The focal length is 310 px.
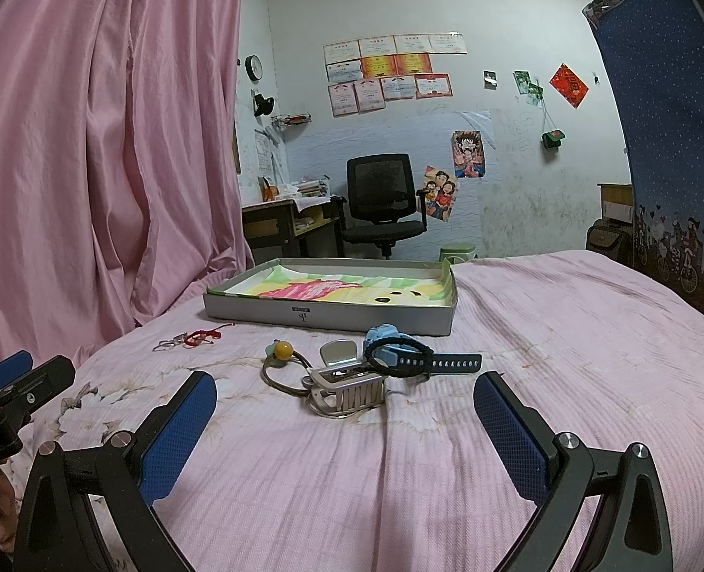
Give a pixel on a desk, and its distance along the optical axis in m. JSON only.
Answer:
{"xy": [289, 219], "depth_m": 1.199}

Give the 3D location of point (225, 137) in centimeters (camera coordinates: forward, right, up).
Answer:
(106.9, -51.4, 60.9)

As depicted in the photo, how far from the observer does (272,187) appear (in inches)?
69.65

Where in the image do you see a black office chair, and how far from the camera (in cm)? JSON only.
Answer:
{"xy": [382, 199], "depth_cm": 201.9}

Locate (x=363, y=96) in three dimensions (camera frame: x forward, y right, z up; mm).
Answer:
(2024, 98, 1448)

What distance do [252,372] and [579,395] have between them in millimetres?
272

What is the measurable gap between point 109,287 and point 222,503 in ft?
1.858

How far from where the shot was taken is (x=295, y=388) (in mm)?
242

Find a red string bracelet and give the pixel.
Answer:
(201, 335)

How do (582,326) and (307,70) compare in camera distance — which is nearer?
(582,326)

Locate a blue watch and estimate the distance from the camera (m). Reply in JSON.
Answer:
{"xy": [404, 355], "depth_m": 0.250}

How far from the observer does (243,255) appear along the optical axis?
1195 millimetres

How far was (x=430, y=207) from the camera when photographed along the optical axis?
2191 mm

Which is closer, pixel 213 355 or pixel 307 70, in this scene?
pixel 213 355

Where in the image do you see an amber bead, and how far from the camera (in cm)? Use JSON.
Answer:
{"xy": [284, 348], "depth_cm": 27.6}

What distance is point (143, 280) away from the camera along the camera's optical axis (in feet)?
2.174

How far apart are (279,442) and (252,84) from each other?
2.166 metres

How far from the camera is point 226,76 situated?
3.698 ft

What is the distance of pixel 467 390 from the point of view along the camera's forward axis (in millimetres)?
223

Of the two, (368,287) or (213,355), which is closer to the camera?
(213,355)

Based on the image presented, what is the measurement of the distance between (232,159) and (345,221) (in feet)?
3.511

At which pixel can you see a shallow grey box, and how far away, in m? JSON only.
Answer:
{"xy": [340, 316], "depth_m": 0.357}

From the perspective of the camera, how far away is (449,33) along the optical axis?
1.741 m
